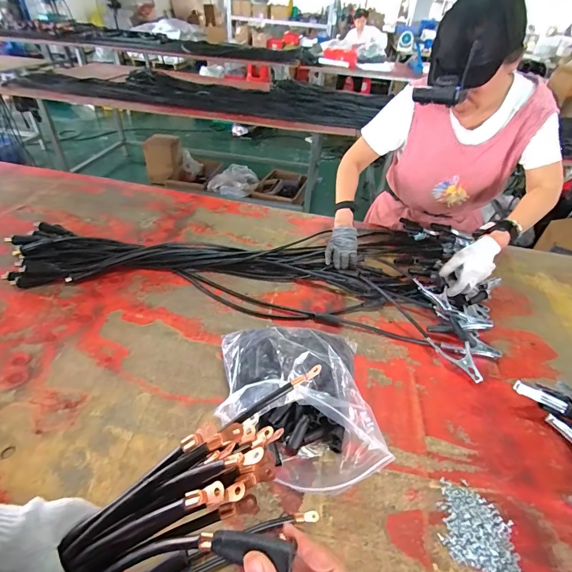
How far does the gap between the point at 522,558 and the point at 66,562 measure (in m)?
0.61

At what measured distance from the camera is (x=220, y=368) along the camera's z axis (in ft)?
2.34

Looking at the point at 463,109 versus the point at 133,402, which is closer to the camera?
the point at 133,402

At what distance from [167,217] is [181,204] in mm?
85

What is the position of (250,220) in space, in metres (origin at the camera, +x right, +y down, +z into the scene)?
(-0.124, -0.230, 1.181)

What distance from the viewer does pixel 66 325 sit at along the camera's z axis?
30.76 inches

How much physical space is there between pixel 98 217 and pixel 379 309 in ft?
3.21

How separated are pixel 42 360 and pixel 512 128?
1210 mm

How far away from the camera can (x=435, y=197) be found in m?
1.00

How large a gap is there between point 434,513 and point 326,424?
210 millimetres

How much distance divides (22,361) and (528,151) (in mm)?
1266

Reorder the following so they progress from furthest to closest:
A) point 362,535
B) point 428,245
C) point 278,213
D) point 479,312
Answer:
point 278,213, point 428,245, point 479,312, point 362,535

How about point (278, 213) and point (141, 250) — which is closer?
point (141, 250)

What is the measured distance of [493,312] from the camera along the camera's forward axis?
0.90 m

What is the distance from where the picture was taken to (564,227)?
6.771 feet

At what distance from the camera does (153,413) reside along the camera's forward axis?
0.63 meters

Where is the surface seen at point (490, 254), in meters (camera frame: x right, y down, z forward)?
(0.493, -0.077, 0.814)

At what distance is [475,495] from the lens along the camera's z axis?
557mm

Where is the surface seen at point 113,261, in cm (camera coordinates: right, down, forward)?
(-47.6, -6.7, 93.1)

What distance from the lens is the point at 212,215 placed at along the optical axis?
3.971 feet

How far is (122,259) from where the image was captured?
3.079 ft

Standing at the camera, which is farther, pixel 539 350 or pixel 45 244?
pixel 45 244

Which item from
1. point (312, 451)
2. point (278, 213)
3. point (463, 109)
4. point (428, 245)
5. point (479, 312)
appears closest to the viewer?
point (312, 451)
